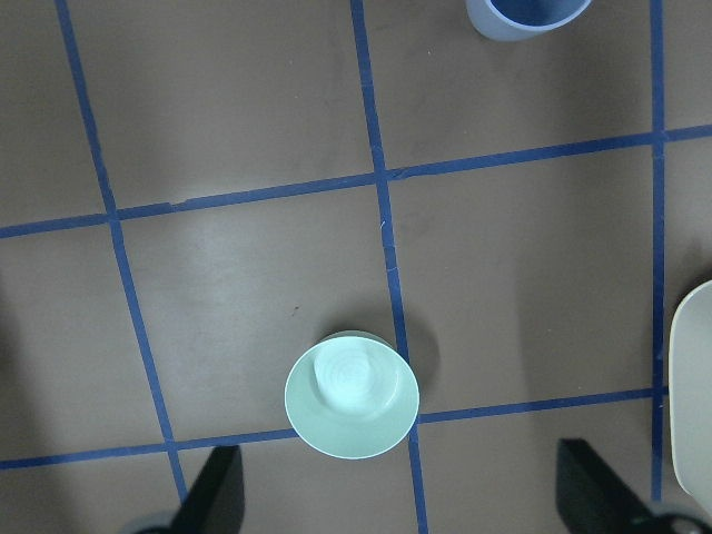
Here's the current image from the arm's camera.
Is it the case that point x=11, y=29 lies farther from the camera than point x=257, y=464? No.
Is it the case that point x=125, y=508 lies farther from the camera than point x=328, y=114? Yes.
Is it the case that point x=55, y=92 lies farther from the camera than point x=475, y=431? No.
